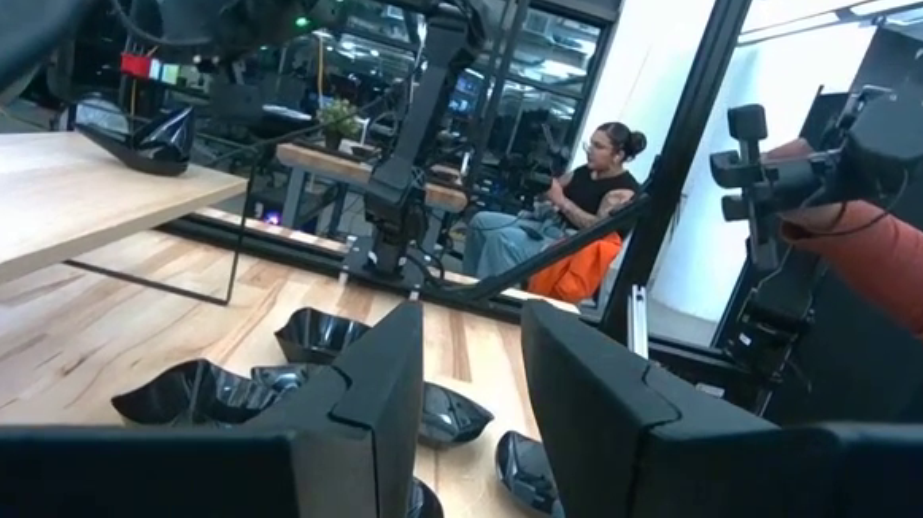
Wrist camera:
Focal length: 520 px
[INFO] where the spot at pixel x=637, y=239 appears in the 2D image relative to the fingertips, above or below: above
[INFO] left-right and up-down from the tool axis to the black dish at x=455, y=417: right 1.2 cm; down 24.7 cm
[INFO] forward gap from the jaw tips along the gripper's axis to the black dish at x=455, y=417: 27.3 cm
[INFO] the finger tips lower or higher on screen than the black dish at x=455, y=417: higher
